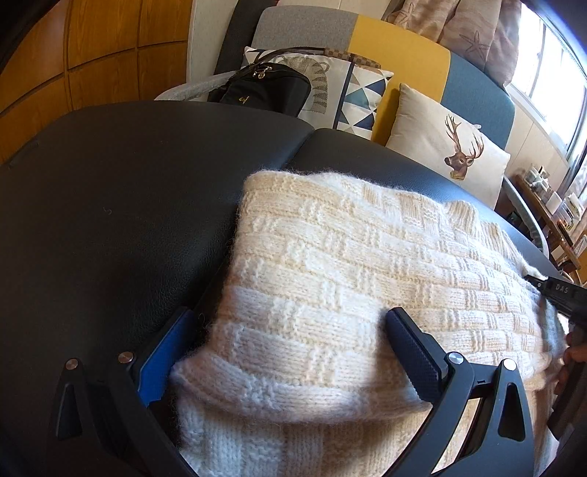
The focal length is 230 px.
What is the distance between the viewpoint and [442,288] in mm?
123

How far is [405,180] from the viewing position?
0.248 metres

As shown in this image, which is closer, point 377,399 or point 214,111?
point 377,399

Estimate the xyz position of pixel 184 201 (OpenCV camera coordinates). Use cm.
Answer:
(-8.6, -3.6, 16.8)

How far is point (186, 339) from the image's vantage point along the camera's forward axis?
3.77 inches

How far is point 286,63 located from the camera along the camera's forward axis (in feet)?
1.814

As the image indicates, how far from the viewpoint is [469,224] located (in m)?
0.175

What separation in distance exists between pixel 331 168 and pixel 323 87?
1.709ft

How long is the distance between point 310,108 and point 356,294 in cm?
67.3

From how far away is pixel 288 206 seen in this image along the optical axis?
0.407 feet

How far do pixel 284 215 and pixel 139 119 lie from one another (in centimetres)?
35.9

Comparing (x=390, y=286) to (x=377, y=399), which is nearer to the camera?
(x=377, y=399)

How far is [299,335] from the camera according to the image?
86 mm

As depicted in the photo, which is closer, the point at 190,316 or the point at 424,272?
the point at 190,316

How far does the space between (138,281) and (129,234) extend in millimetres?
45

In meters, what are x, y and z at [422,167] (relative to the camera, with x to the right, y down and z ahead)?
(0.204, -0.120, 0.288)

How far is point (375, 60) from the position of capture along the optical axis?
1.771ft
